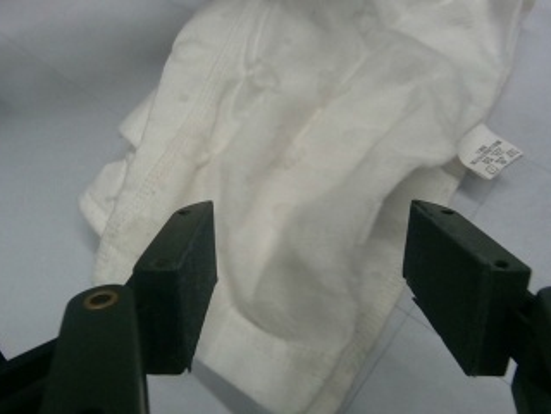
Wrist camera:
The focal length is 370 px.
Q1. Which of point (x=19, y=45) or point (x=419, y=392) is the shorter distance from the camera?
A1. Pretty sure it's point (x=419, y=392).

Q2. Find the distance between point (x=496, y=192) and the camera.
A2. Approximately 0.152 meters.

Q3. how far away is point (x=508, y=321) from the camera in this shot
A3. It's about 0.066 meters away.

Q4. What's the depth to point (x=427, y=359)?
A4. Around 0.124 meters.

Q5. please estimate depth for point (x=62, y=238)
A5. The depth is 0.165 meters.

Q6. Please report the distance between the lens and point (x=550, y=233).
A6. About 0.141 meters from the camera.

